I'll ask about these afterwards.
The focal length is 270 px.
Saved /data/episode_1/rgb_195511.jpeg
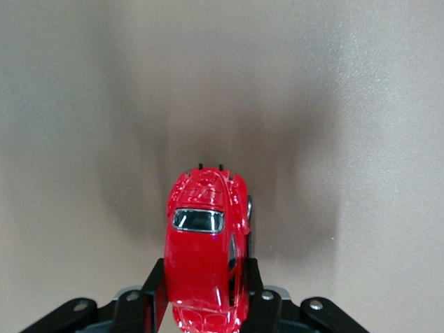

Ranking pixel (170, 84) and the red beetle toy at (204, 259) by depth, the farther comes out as pixel (170, 84).
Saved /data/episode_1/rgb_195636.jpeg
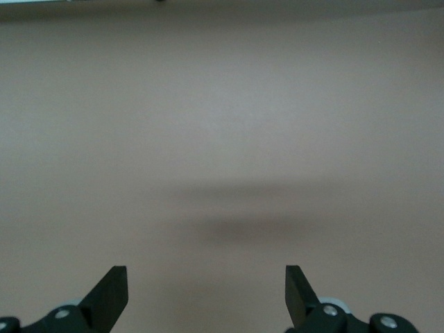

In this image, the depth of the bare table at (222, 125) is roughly 19.9 inches.
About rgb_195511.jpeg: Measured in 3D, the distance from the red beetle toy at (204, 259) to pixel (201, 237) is 0.4 inches.
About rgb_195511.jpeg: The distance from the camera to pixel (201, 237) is 5.1 inches.
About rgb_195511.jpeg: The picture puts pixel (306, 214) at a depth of 6.2 inches.
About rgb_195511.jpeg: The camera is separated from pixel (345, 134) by 5.6 inches.
